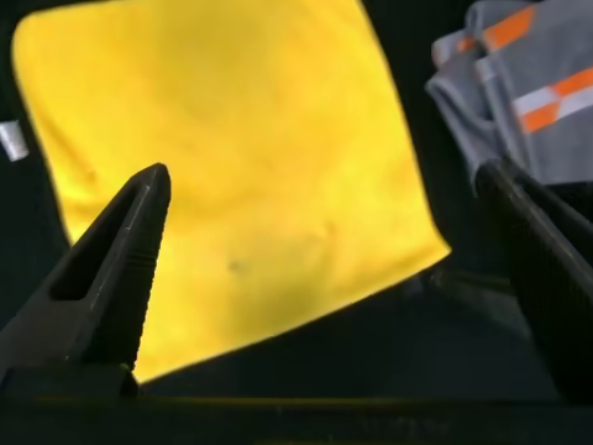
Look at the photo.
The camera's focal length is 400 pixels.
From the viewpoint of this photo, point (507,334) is 38.9 centimeters away.
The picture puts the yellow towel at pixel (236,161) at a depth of 30.1 centimeters.
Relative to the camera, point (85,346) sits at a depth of 7.0 centimeters.
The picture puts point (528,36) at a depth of 36.5 centimeters.
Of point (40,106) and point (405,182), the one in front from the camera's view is point (40,106).
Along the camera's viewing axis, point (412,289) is 35.5 centimeters out.
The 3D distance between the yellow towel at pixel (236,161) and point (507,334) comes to 29.9 centimeters.
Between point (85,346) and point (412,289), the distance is 31.9 centimeters.
